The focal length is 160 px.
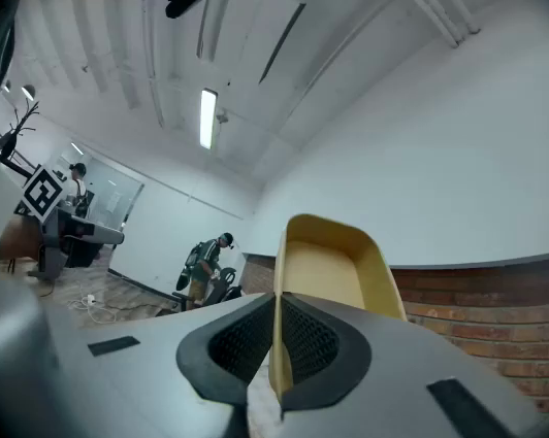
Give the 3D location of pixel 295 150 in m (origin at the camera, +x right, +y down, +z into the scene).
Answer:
(0.332, -1.096, 2.352)

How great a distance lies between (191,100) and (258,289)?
323.5 centimetres

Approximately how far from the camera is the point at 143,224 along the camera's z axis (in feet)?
8.537

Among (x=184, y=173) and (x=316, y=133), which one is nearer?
(x=316, y=133)

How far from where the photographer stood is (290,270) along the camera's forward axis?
0.511 ft

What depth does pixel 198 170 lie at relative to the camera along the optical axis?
319.3 cm

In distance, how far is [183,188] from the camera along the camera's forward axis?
118.74 inches

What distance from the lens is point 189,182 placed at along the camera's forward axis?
10.114 ft

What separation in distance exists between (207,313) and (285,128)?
2419 mm

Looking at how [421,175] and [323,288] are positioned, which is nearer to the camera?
[323,288]

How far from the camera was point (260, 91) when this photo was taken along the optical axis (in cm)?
171.2

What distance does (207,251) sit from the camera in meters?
2.079

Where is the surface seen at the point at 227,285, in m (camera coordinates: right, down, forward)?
(-0.463, 0.656, 1.440)

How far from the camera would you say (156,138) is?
2.809 m

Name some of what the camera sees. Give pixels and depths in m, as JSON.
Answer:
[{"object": "container", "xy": [332, 261], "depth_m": 0.172}]

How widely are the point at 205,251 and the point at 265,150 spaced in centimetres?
194.8

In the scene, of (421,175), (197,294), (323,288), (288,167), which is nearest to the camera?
(323,288)

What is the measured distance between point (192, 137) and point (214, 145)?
0.754m
